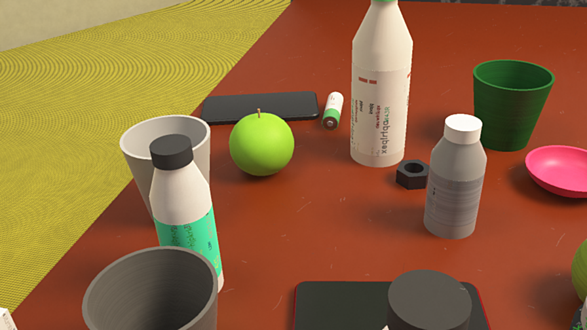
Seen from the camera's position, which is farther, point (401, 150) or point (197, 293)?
point (401, 150)

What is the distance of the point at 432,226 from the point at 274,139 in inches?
7.13

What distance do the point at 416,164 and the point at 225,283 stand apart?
9.66 inches

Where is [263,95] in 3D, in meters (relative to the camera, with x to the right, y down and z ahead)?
(-0.042, -0.098, 0.757)

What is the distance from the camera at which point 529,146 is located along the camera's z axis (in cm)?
63.0

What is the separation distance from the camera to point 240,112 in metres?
0.715

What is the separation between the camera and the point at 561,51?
0.867 meters

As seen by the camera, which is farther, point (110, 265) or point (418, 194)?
point (418, 194)

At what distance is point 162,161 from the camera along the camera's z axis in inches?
14.98

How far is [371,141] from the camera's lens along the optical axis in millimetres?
589

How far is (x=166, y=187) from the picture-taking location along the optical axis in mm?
390

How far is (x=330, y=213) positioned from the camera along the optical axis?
54.0 cm

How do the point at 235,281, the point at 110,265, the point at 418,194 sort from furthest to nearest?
the point at 418,194 > the point at 235,281 > the point at 110,265

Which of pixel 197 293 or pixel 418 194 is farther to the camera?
pixel 418 194

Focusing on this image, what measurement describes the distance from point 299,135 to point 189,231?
11.62 inches

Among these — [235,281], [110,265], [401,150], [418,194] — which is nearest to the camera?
[110,265]

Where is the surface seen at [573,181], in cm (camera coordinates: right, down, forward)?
(29.2, 1.7, 56.1)

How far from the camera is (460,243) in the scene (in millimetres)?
493

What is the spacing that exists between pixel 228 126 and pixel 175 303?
344 millimetres

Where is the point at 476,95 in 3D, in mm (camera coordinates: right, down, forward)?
(207, -78, 609)

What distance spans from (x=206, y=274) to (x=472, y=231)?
0.870 feet

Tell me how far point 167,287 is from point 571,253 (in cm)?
34.9

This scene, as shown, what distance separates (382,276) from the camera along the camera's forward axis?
463 mm
